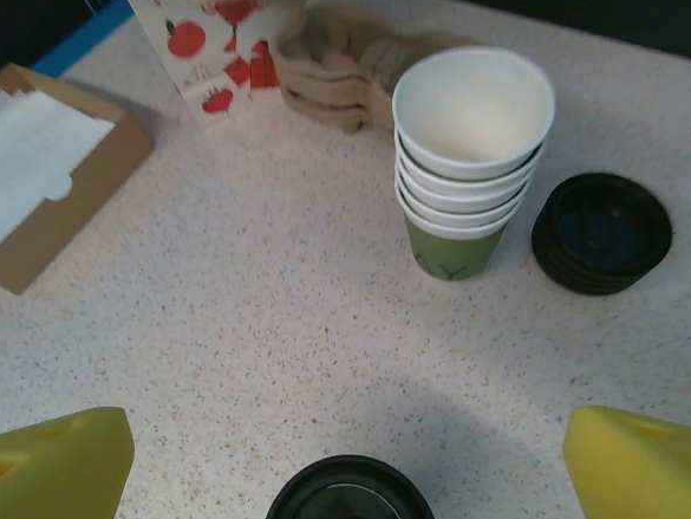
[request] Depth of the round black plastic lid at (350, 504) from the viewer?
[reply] About 22.2 cm
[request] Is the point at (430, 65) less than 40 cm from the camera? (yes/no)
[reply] Yes
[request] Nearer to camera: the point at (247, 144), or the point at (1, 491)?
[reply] The point at (1, 491)
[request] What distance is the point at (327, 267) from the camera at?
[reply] About 42.1 cm
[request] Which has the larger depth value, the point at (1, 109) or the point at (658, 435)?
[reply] The point at (1, 109)
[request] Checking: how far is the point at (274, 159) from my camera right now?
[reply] About 49.4 cm
